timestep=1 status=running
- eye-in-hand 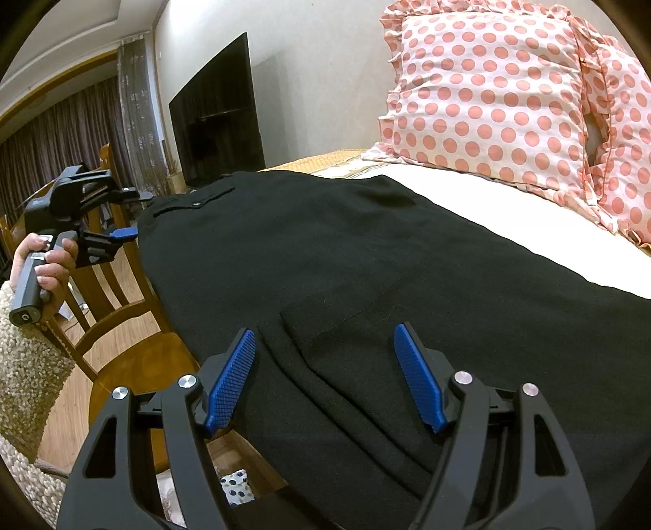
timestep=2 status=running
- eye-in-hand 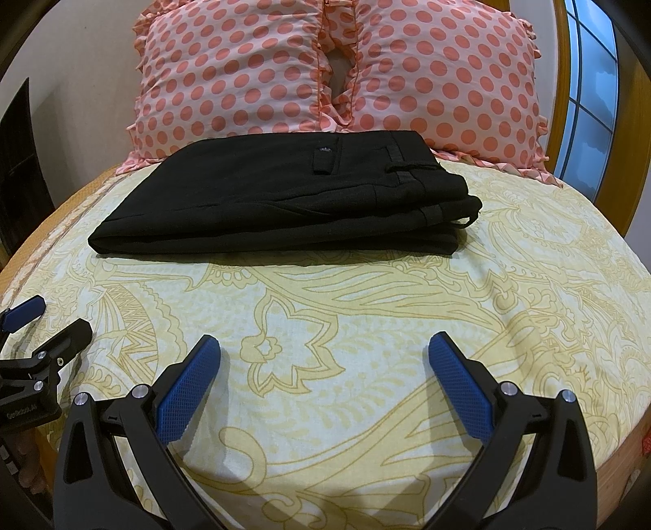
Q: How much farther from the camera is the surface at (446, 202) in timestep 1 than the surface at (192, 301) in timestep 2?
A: 14.1 centimetres
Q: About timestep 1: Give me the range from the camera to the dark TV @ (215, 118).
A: 89.3 centimetres
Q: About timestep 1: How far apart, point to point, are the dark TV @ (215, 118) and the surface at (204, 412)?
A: 116.8 centimetres
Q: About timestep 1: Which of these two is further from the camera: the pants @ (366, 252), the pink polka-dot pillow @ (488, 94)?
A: The pink polka-dot pillow
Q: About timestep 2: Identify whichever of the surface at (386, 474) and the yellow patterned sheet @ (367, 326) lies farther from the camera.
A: The yellow patterned sheet @ (367, 326)
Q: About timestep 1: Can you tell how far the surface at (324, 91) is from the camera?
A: 68.4 centimetres
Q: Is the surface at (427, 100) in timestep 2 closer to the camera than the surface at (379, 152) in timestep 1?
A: Yes
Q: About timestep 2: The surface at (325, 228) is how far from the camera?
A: 15.1 centimetres
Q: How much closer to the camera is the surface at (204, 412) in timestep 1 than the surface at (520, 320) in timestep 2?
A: 4.8 centimetres
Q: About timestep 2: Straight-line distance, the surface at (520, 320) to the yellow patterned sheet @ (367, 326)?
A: 9.0 centimetres
